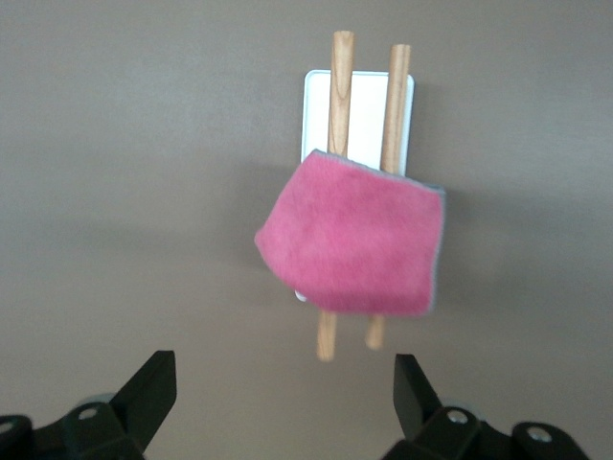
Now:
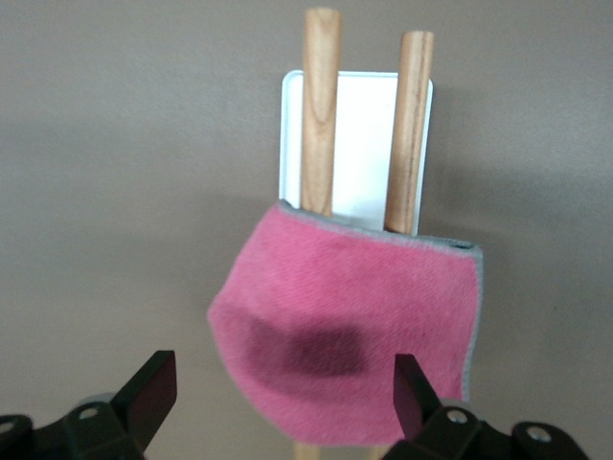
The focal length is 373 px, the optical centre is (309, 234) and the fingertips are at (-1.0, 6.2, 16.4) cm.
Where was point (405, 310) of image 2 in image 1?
[393, 220]
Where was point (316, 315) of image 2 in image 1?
[338, 219]
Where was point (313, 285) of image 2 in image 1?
[336, 199]
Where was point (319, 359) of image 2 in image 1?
[339, 251]
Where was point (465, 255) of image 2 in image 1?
[432, 191]
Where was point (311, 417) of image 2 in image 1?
[333, 291]
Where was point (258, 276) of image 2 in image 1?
[297, 200]
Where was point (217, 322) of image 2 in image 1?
[264, 240]
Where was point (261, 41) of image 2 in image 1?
[288, 48]
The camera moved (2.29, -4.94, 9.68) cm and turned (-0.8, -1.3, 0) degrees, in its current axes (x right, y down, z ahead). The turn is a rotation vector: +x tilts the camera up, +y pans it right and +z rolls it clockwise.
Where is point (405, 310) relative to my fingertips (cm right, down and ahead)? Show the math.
Match in image 1: (393, 220)
Lens distortion: small
Corrected for the turn = (393, 220) rotated by (0.8, 1.3, 0) degrees = (402, 215)
Shift in y = 215 - 310 = -95 px
Pixels from centre = 215 - 234 = -19 px
Depth = (focal length * move down - pixels from centre * move ahead) / shift = (373 * (-4.94) - (-19) * 9.68) / (-95) = (-1842.62 - (-183.92)) / (-95) = -1658.7 / (-95) = 17.5 cm
Right of the camera = (x - centre x) * depth / focal length = (405 - 309) * 17.5 / 373 = 4.5 cm
Down from the camera = (y - centre y) * depth / focal length = (310 - 234) * 17.5 / 373 = 3.6 cm
From the fingertips = (right, down, depth) - fingertips = (4.5, 3.6, 17.5) - (-1.0, 6.2, 16.4) = (5.5, -2.6, 1.1) cm
Would closing now pinch that exact spot? no
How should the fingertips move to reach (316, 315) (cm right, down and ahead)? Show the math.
Match in image 1: (338, 219)
Lens distortion: small
Corrected for the turn = (338, 219) rotated by (0.8, 1.3, 0) degrees = (347, 214)
Shift in y = 214 - 315 = -101 px
Pixels from centre = 214 - 234 = -20 px
Depth = (focal length * move down - pixels from centre * move ahead) / shift = (373 * (-4.94) - (-20) * 9.68) / (-101) = (-1842.62 - (-193.6)) / (-101) = -1649.02 / (-101) = 16.3 cm
Right of the camera = (x - centre x) * depth / focal length = (316 - 309) * 16.3 / 373 = 0.3 cm
Down from the camera = (y - centre y) * depth / focal length = (315 - 234) * 16.3 / 373 = 3.5 cm
From the fingertips = (right, down, depth) - fingertips = (0.3, 3.5, 16.3) - (-1.0, 6.2, 16.4) = (1.3, -2.7, -0.1) cm
Would closing now pinch that exact spot? no
